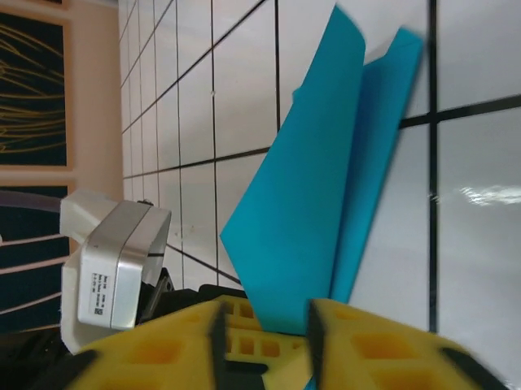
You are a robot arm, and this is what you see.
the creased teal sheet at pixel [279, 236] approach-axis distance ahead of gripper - 4.3 cm
